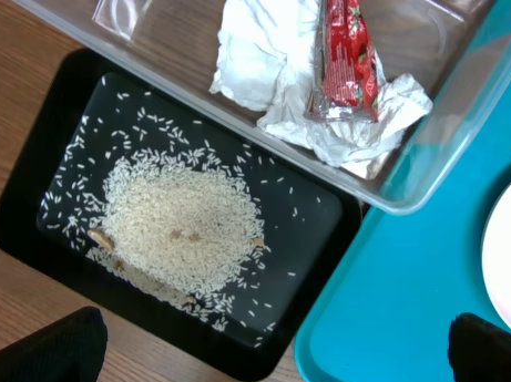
(1) How far in front of the end effector tip, along its axis, is the black tray at (247, 361)? (Unit: metres) Roughly is fine. Just the number.
Solution: 0.16
(2) From the end effector's own viewpoint, up or down to point at the black tray at (247, 361)?
Solution: down
(3) whats the distance gripper tips -> the red wrapper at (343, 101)
(Unit: metres) Roughly is fine. Just the number.
Solution: 0.21
